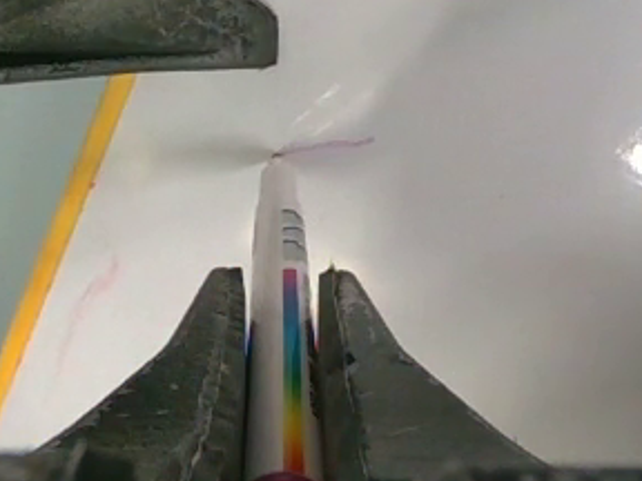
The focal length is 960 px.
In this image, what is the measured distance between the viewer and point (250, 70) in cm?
22.2

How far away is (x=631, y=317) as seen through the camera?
0.23 metres

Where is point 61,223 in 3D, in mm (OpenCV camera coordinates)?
(-67, -5, 245)

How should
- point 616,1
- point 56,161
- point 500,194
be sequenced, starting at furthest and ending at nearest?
point 56,161, point 500,194, point 616,1

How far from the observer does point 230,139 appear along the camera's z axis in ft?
0.76

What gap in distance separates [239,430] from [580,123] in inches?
5.62

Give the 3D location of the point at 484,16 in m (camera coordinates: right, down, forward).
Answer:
(0.036, -0.050, 0.212)

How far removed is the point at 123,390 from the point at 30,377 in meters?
0.18

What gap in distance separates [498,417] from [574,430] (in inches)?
0.77

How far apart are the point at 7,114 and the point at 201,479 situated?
13.69 inches

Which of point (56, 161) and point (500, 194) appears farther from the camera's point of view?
point (56, 161)

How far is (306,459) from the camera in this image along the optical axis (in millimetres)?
98

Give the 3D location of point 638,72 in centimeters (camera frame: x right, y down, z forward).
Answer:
(7.0, -3.7, 21.2)

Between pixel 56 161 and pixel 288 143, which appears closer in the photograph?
pixel 288 143

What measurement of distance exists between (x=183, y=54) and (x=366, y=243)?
0.211ft

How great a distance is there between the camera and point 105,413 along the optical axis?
0.09m

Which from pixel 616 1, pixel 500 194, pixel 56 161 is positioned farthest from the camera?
pixel 56 161

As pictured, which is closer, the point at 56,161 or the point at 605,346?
the point at 605,346

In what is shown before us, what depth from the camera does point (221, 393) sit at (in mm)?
98

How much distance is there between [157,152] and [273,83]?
0.03 metres

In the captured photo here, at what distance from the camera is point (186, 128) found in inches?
9.09

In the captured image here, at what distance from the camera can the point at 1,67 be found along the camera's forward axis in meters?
0.21

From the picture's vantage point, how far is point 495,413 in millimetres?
251
